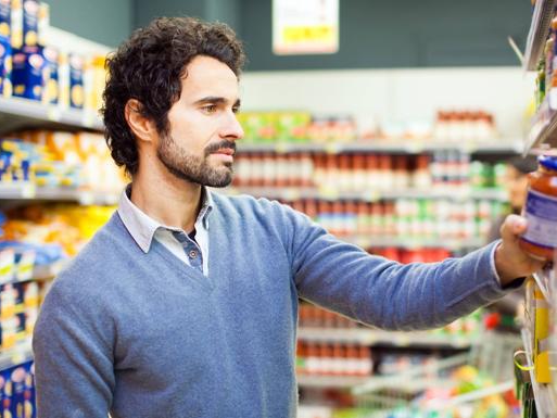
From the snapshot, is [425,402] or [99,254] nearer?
[99,254]

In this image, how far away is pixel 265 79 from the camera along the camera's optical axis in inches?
291

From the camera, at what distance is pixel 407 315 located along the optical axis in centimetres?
184

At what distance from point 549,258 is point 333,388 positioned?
18.2 ft

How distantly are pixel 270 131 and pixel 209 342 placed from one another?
488 cm

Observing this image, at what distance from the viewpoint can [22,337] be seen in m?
3.63

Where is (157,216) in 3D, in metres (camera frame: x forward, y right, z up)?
(2.05, -0.30, -0.02)

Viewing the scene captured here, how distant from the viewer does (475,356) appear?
19.3 feet

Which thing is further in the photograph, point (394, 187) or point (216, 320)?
point (394, 187)

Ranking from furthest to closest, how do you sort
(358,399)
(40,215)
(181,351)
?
(358,399)
(40,215)
(181,351)

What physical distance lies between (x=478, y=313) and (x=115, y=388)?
4800 millimetres

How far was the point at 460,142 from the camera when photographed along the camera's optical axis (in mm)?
6237

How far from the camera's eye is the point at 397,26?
7579 millimetres

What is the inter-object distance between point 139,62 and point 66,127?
2612mm

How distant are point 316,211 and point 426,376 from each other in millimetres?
1545

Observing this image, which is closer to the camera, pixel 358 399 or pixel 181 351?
pixel 181 351

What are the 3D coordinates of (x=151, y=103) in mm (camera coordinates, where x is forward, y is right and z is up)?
(2062, -316, 262)

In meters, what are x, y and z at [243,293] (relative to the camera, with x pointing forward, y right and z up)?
(1.99, -0.08, -0.20)

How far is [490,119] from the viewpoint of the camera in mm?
6450

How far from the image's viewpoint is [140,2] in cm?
696

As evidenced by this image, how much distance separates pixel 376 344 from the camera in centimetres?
685

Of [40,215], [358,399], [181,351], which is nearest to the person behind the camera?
[181,351]

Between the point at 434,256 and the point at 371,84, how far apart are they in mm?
1702
